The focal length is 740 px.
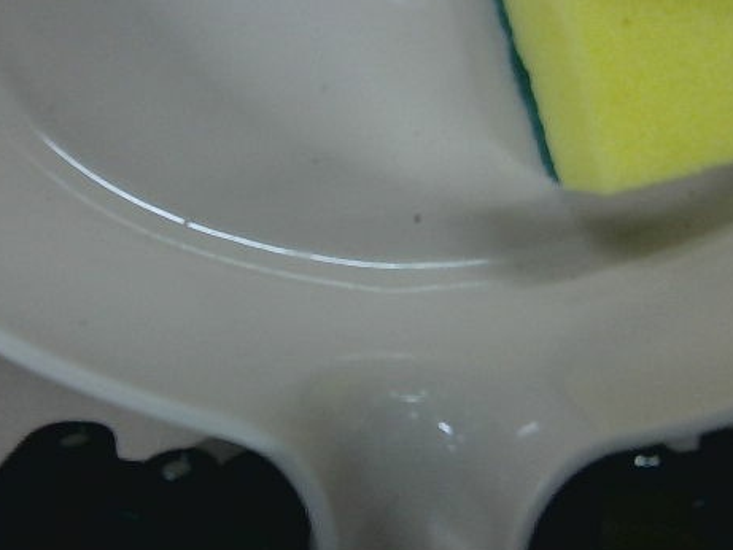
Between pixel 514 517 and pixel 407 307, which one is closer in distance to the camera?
pixel 514 517

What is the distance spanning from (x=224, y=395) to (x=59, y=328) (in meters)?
0.036

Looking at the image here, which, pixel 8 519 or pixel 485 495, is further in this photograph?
pixel 485 495

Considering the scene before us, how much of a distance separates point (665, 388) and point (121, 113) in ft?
0.402

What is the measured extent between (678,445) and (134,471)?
0.266ft

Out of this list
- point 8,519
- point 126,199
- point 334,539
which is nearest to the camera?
point 8,519

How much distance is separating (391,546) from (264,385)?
35 millimetres

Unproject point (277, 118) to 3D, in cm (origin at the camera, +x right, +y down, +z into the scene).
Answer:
(-2.0, -3.5, 16.3)

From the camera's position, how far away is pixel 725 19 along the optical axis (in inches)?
5.94

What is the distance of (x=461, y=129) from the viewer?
0.550 feet

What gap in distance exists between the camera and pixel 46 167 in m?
0.159

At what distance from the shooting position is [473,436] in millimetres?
125

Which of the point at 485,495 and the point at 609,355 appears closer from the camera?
the point at 485,495

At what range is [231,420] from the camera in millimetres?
123

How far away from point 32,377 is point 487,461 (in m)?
0.109

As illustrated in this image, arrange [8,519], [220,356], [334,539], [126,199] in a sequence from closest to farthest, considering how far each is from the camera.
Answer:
1. [8,519]
2. [334,539]
3. [220,356]
4. [126,199]

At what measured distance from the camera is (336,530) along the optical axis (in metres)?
0.114

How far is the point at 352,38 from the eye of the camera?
0.161 m

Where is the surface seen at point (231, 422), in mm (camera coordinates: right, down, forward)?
(-22, 24, 123)

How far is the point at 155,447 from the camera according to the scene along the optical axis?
0.158m

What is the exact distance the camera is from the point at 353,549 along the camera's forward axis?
0.377 ft

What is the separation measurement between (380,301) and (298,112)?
0.150 ft

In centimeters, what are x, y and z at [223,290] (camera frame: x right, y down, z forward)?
(-3.0, 0.3, 15.5)
